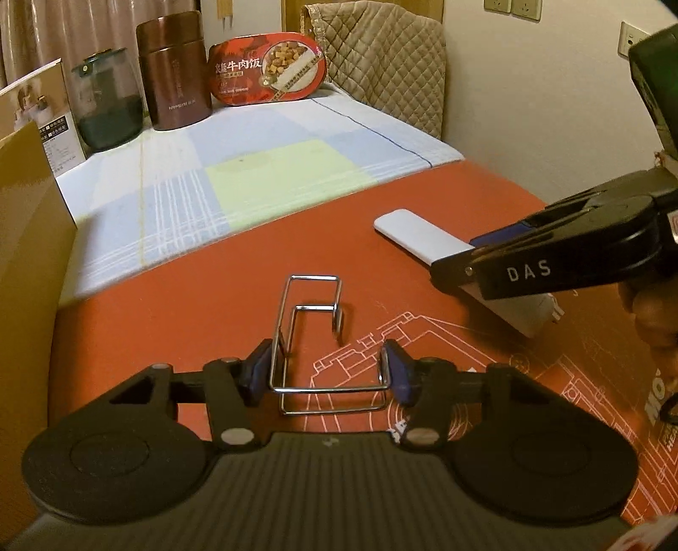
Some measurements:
### I'd like to know the distance between the surface at (218, 299) and the surface at (298, 141).
A. 9.7 inches B. 5.1 inches
A

### quick q: the surface at (298, 141) under 36 inches from the cam?
A. Yes B. No
A

### Please identify which of the surface at (218, 299) and the surface at (262, 173) is nearest the camera.
A. the surface at (262, 173) B. the surface at (218, 299)
B

### Depth of the surface at (279, 503) from the viewer?
A. 3.4 inches B. 1.7 inches
B

### What distance separates the surface at (279, 503) from the surface at (262, 173)?
A. 18.3 inches B. 27.6 inches C. 12.1 inches
C

### What's the straight distance from the surface at (463, 279) over to the surface at (365, 389)?
A. 3.2 inches B. 1.7 inches
A

### Checking: how far is the surface at (375, 344) from my camera right now?
A. 22.0 inches B. 39.3 inches C. 12.3 inches D. 6.8 inches
D

### Along the viewing direction, how far away is the surface at (463, 279)?
A. 1.8 inches B. 3.4 inches C. 6.6 inches
C

